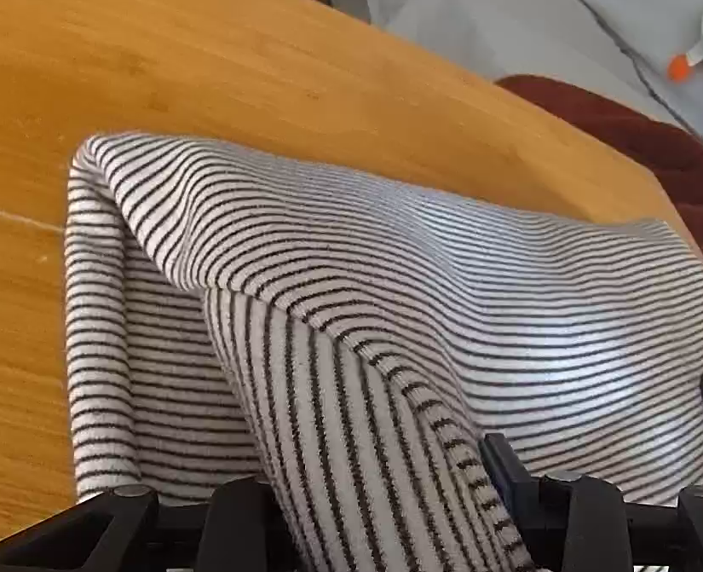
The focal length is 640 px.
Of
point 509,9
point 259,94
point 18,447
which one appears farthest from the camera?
point 509,9

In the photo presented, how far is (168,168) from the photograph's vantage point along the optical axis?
154mm

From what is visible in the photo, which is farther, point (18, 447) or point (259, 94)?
point (259, 94)

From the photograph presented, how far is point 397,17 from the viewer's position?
1.115 metres

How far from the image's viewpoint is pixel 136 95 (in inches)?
9.54

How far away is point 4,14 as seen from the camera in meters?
0.235

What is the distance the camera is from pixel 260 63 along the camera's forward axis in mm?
307

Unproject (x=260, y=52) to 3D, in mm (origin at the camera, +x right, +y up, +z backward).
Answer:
(-49, 121, -316)

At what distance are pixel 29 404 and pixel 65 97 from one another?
0.428 ft

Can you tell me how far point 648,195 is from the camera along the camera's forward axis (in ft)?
1.580

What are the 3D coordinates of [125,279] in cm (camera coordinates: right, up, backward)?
(-5.7, 0.2, -15.3)

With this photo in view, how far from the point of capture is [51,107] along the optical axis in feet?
0.701

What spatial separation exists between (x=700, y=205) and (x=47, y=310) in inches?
25.97

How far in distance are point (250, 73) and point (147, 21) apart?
59 mm

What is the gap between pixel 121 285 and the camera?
0.150 m

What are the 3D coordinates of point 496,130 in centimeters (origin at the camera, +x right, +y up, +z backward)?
(9.2, 10.1, -39.8)

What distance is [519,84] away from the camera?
30.46 inches

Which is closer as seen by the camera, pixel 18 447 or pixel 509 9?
pixel 18 447

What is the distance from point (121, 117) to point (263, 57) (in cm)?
10.6

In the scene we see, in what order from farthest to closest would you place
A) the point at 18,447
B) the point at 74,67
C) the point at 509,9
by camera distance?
the point at 509,9, the point at 74,67, the point at 18,447

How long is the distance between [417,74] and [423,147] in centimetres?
9.0

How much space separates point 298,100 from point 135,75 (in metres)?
0.083

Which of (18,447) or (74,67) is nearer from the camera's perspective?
(18,447)
